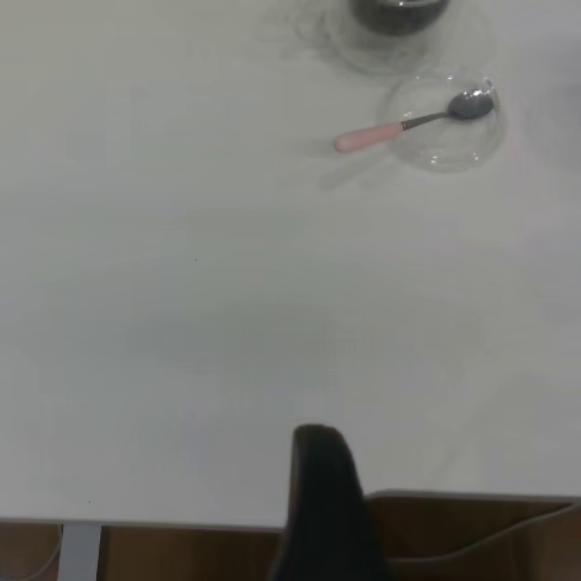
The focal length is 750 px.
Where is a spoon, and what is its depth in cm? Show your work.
Location: (475, 104)
Opposite edges: (335, 141), (492, 99)
Apparent size = sqrt((492 - 335)^2 + (141 - 99)^2) = 163 px
True size ≈ 12.1 cm
Distance = focal length * true size / apparent size = 750 * 12.1 / 163 = 55.7 cm
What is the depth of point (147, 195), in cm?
55.6
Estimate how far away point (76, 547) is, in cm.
134.4
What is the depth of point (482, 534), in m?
1.30
